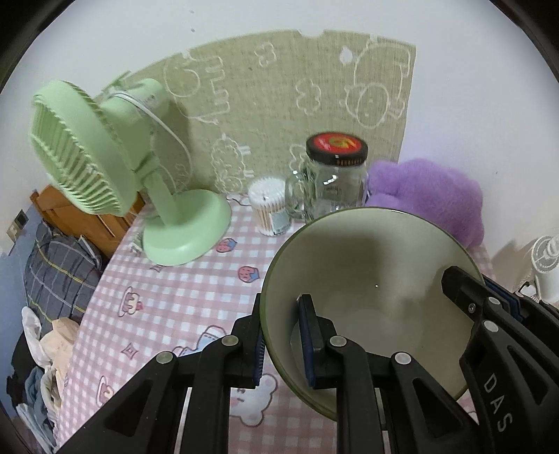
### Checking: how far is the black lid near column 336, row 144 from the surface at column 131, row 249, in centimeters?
Roughly 38.1cm.

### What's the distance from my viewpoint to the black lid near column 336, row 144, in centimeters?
Roughly 21.4cm.

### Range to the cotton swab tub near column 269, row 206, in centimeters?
Roughly 27.7cm.

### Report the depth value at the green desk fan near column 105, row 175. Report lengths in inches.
Roughly 5.2in.

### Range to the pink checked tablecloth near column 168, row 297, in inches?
Roughly 10.5in.

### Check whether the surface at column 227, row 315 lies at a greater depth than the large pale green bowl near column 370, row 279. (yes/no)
Yes.

